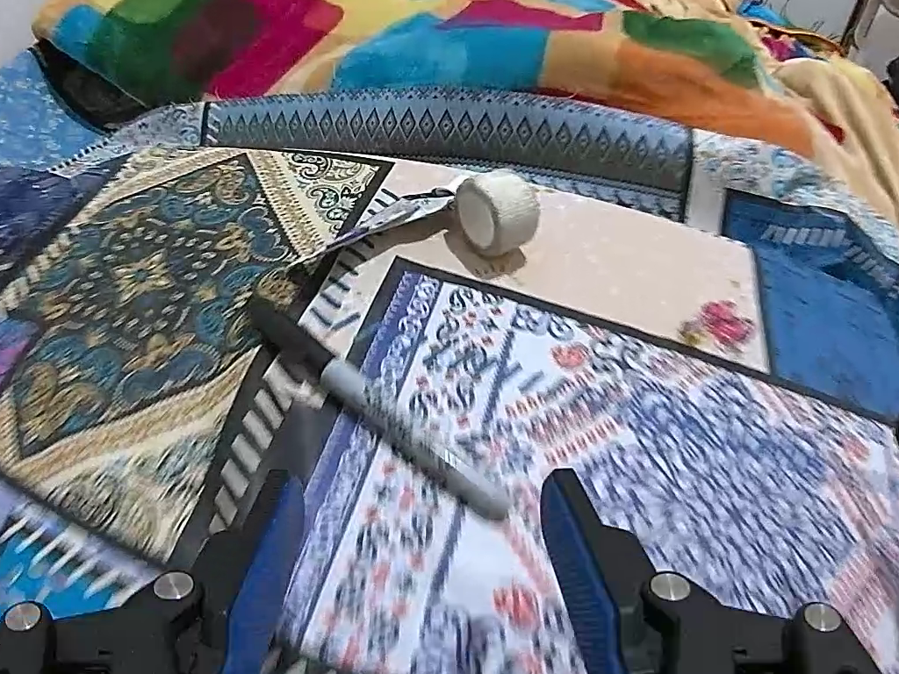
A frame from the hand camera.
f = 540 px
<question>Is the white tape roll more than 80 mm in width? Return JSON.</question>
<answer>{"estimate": false}</answer>
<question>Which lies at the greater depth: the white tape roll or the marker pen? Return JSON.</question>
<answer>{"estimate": "white tape roll"}</answer>
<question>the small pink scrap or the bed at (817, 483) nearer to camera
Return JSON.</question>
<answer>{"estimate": "bed"}</answer>
